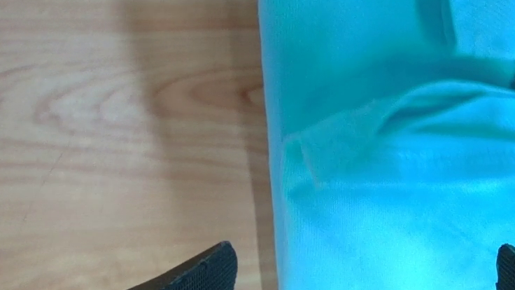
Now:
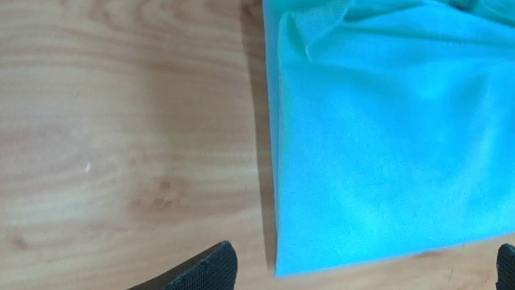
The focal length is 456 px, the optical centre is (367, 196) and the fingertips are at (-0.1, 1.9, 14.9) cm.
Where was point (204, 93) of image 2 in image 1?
[190, 199]
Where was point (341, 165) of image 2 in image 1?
[358, 282]
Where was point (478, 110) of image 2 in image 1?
out of view
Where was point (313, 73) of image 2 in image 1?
[329, 193]
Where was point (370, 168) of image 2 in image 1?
[394, 280]
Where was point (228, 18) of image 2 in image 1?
[219, 108]
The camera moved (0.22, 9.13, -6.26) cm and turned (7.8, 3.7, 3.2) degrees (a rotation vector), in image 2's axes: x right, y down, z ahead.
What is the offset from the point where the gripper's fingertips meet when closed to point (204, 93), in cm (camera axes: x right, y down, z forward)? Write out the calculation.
Same point in image 1: (190, 199)
Lens distortion: small
Corrected for the turn = (190, 199) rotated by (-7.8, -3.7, -3.2) degrees = (155, 274)
Parallax in y = 274 - 93 = 181 px
Pixels from centre = 274 - 196 = 78 px
Depth = (focal length * move down - pixels from centre * move ahead) / parallax = (456 * 9.13 - 78 * (-6.26)) / 181 = (4163.28 - (-488.28)) / 181 = 4651.56 / 181 = 25.7 cm
Right of the camera = (x - centre x) * depth / focal length = (204 - 367) * 25.7 / 456 = -9.2 cm
Down from the camera = (y - centre y) * depth / focal length = (93 - 196) * 25.7 / 456 = -5.8 cm
From the fingertips = (right, down, depth) - fingertips = (-9.2, -5.8, 25.7) - (-0.1, 1.9, 14.9) = (-9.1, -7.7, 10.8) cm
If I closed now, would that point be between the fingertips? no
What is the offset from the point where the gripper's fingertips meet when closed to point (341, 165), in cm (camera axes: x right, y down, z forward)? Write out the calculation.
Same point in image 1: (358, 282)
Lens distortion: small
Corrected for the turn = (358, 282) rotated by (-7.8, -3.7, -3.2) degrees = (334, 350)
Parallax in y = 350 - 165 = 185 px
Pixels from centre = 350 - 196 = 154 px
Depth = (focal length * move down - pixels from centre * move ahead) / parallax = (456 * 9.13 - 154 * (-6.26)) / 185 = (4163.28 - (-964.04)) / 185 = 5127.32 / 185 = 27.7 cm
Right of the camera = (x - centre x) * depth / focal length = (341 - 367) * 27.7 / 456 = -1.6 cm
Down from the camera = (y - centre y) * depth / focal length = (165 - 196) * 27.7 / 456 = -1.9 cm
From the fingertips = (right, down, depth) - fingertips = (-1.6, -1.9, 27.7) - (-0.1, 1.9, 14.9) = (-1.5, -3.8, 12.8) cm
If I closed now, would that point be between the fingertips? no
